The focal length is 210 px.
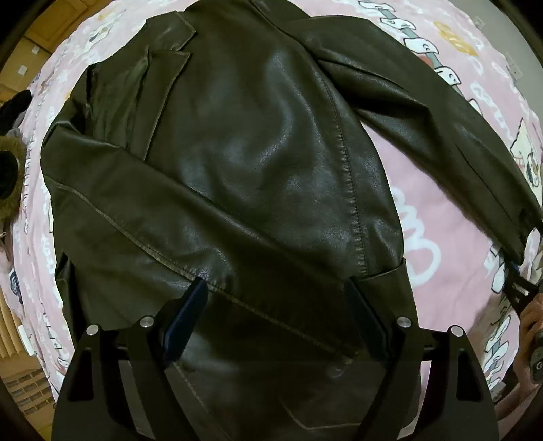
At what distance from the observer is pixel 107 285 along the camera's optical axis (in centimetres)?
17.9

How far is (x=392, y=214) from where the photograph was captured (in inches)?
6.31

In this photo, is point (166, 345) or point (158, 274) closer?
point (166, 345)

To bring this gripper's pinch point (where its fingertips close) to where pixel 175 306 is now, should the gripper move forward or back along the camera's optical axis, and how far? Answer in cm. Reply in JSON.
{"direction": "back", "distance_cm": 5.1}

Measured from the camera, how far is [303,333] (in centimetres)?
15.5

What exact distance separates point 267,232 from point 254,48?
0.662ft

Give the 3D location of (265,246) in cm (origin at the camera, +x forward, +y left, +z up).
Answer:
(16.7, 0.6, -1.9)

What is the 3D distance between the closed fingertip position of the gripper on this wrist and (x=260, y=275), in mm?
38

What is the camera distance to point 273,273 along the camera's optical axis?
16.6cm

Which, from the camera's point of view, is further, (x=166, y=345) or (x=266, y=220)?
(x=266, y=220)

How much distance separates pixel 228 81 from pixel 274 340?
9.91 inches

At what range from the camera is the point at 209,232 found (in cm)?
17.3

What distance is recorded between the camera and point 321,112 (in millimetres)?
165

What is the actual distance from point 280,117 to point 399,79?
0.458 ft

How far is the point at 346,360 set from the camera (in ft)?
0.491

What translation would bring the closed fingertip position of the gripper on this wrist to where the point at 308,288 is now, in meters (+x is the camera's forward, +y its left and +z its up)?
(0.032, -0.030, -0.019)

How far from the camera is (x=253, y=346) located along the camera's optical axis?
0.523ft

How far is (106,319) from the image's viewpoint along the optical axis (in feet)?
0.594

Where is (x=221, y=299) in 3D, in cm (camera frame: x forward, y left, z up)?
(16.6, 4.3, -6.5)

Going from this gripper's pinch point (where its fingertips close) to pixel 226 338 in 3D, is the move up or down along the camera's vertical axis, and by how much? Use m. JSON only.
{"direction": "down", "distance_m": 0.068}

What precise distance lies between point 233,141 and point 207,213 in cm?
6.8

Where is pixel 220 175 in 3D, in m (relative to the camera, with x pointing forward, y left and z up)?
(0.173, 0.044, 0.040)

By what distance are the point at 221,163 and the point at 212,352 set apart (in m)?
0.173

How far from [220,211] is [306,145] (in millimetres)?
92
